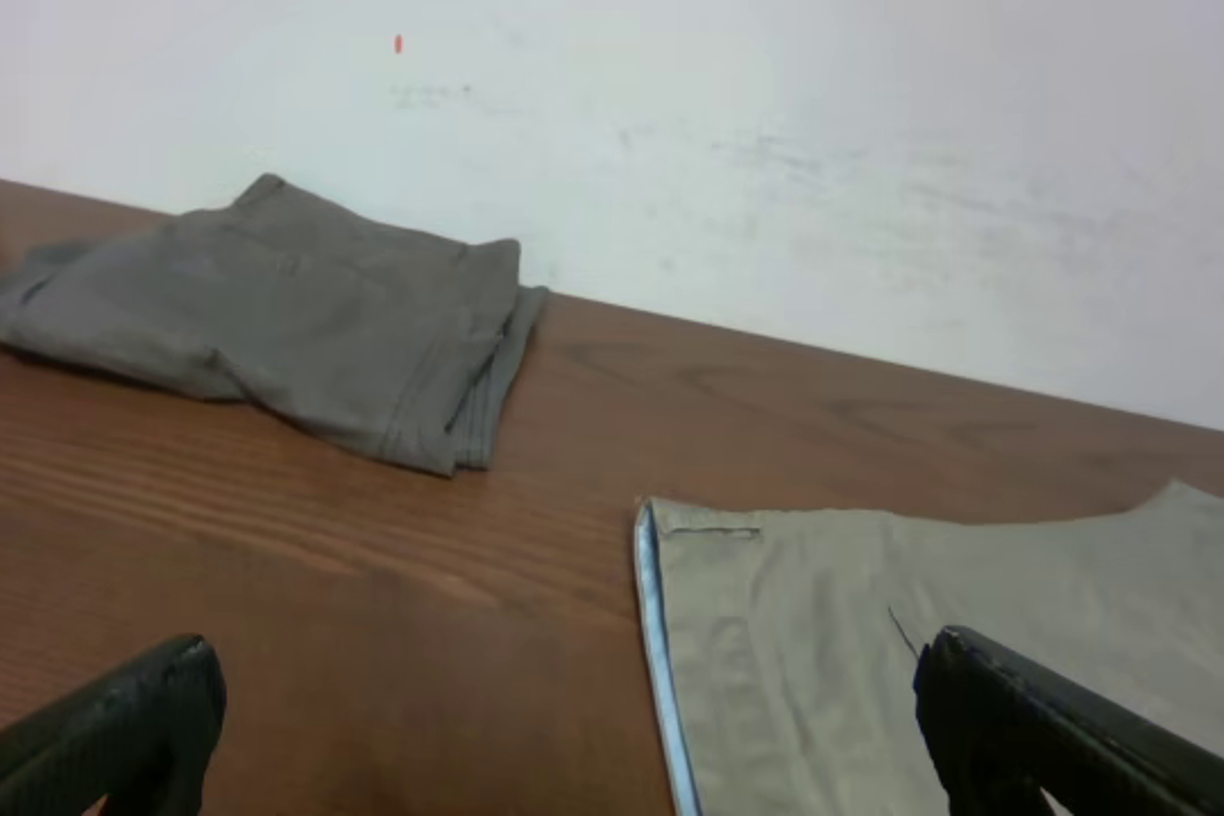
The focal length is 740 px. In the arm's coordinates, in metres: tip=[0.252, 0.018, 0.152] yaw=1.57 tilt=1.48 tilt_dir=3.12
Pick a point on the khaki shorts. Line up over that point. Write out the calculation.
Khaki shorts: at (930, 613)
Where the gripper would land: below the picture
Offset right in the picture ≈ 0.211 m
Offset up in the picture ≈ 0.191 m
Picture right, in the arm's axes = (cos(yaw), sin(yaw)) = (cos(1.57), sin(1.57)) = (0.001, 1.000)
Picture up, in the arm's axes = (-sin(yaw), cos(yaw)) = (-1.000, 0.001)
Move = offset right × picture right + offset up × picture up = 0.211 × (0.001, 1.000) + 0.191 × (-1.000, 0.001) = (-0.191, 0.211) m
New position = tip + move = (0.252, 0.018) + (-0.191, 0.211) = (0.061, 0.229) m
Distance to move = √((-0.191)² + 0.211²) = 0.285 m
Lined up to begin with (within 0.02 m)? 0.285 ≥ 0.02, so no
